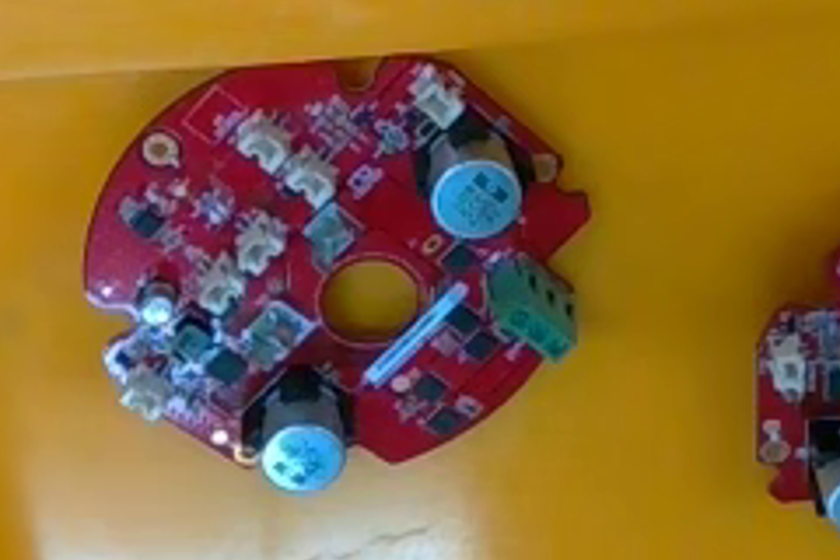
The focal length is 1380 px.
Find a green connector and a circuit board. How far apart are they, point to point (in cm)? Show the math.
Green connector: at (530, 302), depth ≈ 26.1 cm
Circuit board: at (218, 246), depth ≈ 25.7 cm
Offset in the image plane ≈ 5.9 cm
Depth offset = 26.1 − 25.7 = 0.4 cm
Distance = √(offset in the image plane² + depth offset²) = √(5.9² + 0.4²) = 5.9 cm
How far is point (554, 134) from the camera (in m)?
0.262
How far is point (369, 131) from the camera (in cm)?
25.0
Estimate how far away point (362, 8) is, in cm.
18.8
